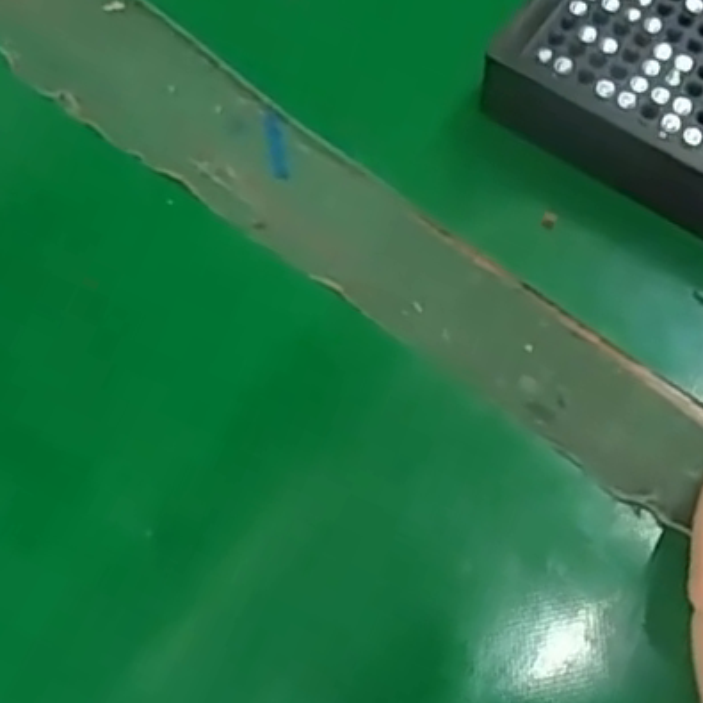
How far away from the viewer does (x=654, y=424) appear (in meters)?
0.242

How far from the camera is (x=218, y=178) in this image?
0.885 feet

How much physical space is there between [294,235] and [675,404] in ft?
0.318

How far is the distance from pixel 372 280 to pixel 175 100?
0.239ft

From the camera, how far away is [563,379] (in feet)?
0.805

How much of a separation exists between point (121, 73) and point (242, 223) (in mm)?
56

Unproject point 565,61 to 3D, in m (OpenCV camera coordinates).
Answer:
(0.053, -0.072, 0.262)

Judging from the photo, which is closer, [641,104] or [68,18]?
[641,104]

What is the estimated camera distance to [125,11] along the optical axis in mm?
290

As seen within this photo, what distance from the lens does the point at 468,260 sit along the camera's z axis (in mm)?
261

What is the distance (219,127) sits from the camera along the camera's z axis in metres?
0.276

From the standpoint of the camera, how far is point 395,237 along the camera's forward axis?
26.2cm

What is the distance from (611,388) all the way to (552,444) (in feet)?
0.064

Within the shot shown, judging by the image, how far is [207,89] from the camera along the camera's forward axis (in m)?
0.280

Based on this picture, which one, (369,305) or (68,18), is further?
(68,18)

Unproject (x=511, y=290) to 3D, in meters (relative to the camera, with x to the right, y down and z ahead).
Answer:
(0.038, -0.015, 0.256)

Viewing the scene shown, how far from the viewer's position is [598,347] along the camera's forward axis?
25.0 centimetres

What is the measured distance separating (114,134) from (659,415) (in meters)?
0.149

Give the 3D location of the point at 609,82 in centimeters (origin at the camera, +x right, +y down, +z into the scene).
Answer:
(6.3, -6.6, 26.0)

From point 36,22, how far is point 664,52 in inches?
6.44
